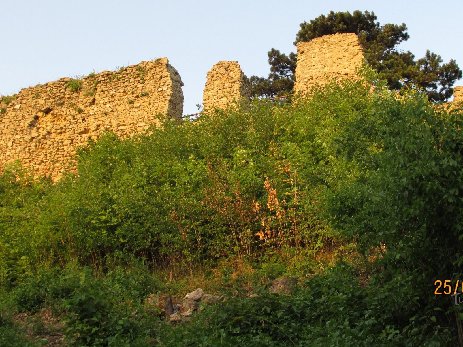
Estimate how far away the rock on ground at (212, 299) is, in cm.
636.7
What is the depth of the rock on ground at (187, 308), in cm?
639.1
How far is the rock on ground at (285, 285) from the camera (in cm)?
661.3
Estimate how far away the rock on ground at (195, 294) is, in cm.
669.5
